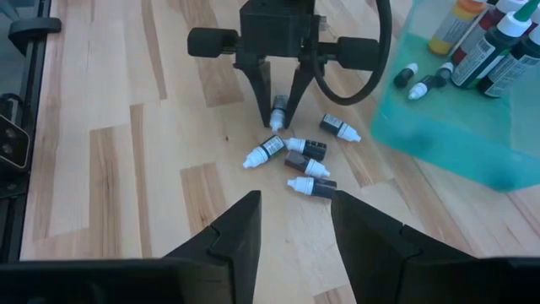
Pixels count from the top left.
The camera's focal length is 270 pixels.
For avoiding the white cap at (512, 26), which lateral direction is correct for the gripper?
left
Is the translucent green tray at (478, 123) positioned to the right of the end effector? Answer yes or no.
yes
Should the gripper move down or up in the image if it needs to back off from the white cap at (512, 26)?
down
